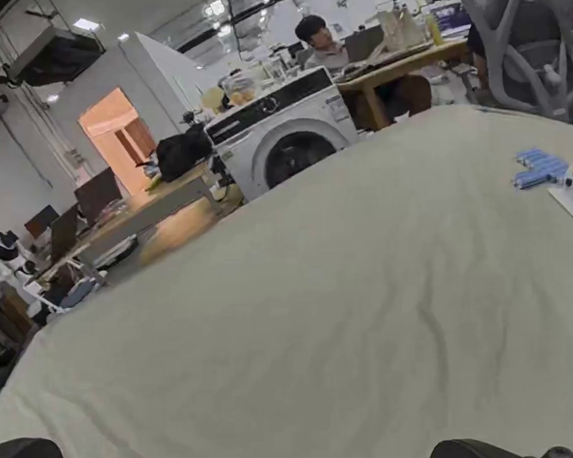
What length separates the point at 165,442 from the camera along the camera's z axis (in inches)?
14.08

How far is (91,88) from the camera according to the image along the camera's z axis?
17.022 feet

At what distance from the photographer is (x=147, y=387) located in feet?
1.590

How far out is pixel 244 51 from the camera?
799.2 cm

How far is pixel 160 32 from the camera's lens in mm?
7147

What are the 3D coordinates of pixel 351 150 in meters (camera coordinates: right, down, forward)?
(0.225, -0.274, 1.097)

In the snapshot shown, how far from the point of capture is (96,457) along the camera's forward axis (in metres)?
0.370

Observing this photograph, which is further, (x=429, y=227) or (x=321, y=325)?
(x=429, y=227)

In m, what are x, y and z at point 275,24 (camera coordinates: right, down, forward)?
(-0.132, -5.577, 7.760)

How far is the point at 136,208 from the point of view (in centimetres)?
120.5

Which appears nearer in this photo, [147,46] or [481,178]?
[481,178]

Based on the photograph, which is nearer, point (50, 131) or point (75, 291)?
point (75, 291)

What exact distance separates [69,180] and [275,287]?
6.203 meters

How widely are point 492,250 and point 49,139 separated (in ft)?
22.175

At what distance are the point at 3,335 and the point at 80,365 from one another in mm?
4598

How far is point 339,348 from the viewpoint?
0.392 metres

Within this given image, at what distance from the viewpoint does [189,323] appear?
61.1 cm

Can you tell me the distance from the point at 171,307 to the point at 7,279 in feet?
11.927

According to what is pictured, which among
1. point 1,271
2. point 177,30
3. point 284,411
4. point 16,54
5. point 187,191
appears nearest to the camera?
point 284,411

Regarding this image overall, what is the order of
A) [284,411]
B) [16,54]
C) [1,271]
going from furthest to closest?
1. [16,54]
2. [1,271]
3. [284,411]

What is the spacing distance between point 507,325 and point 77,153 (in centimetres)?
700.9

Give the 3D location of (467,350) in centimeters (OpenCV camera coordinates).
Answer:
(20.3, 12.3, 30.4)

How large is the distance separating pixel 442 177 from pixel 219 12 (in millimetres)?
9099
